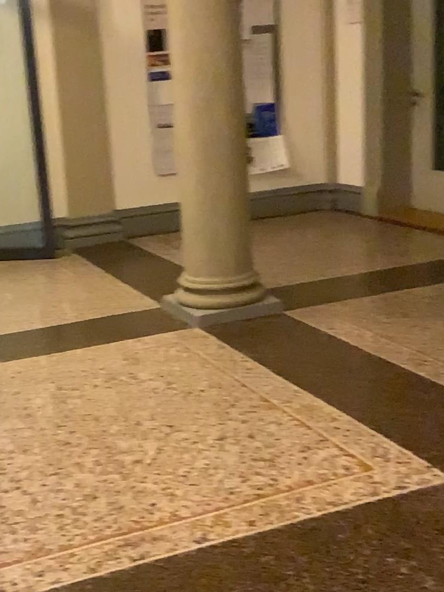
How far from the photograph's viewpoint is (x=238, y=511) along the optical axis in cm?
307

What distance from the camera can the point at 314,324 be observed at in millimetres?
5021

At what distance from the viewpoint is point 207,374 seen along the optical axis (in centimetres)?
434

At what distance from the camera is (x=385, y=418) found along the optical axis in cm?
376

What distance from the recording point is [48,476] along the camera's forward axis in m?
3.38

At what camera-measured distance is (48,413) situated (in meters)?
3.96

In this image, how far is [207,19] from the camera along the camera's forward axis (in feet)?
16.1

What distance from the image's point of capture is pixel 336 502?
3095mm

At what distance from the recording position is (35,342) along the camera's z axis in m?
4.88
